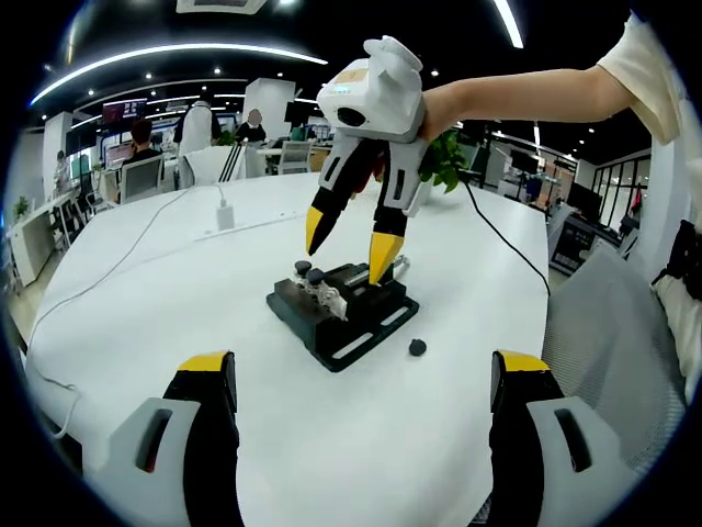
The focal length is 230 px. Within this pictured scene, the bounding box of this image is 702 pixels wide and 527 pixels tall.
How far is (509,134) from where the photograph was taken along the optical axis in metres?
4.313

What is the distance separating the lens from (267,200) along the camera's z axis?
66.4cm

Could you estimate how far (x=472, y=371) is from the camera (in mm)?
202

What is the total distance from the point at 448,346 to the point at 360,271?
5.80 inches

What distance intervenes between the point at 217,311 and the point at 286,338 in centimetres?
9.9

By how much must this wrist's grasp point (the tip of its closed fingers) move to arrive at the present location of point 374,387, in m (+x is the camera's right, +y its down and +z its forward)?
(0.010, 0.060, 0.069)

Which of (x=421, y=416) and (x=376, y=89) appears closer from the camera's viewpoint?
(x=376, y=89)

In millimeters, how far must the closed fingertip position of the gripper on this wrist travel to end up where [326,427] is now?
87

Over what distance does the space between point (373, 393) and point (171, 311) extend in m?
0.259

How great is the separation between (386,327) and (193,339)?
21.8cm

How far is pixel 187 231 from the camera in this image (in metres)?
0.422

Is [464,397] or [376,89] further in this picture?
[464,397]

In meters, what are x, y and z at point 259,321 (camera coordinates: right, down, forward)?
(-0.114, 0.075, 0.239)

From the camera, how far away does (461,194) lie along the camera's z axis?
3.889ft

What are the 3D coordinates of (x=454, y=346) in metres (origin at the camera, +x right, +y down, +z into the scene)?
(0.109, 0.104, 0.235)

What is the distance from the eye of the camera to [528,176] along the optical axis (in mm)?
3758

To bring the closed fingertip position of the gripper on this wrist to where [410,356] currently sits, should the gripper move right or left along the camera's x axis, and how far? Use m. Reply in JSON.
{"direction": "right", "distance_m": 0.050}

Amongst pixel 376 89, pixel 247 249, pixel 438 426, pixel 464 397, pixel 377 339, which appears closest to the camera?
pixel 376 89

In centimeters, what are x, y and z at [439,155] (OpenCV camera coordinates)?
(25.8, -32.3, 67.4)

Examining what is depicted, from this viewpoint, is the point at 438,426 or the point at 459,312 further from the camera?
the point at 459,312

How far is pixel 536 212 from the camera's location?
50.79 inches

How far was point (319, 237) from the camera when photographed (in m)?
0.227

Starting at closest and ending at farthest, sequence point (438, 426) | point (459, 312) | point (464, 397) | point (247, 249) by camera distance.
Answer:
point (438, 426), point (464, 397), point (459, 312), point (247, 249)

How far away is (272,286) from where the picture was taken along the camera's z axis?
0.984 ft

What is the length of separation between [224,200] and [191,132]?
1.482 meters

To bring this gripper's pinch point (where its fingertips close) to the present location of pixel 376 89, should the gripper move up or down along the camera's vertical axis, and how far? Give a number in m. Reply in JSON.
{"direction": "up", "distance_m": 0.165}

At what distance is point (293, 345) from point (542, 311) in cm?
39.2
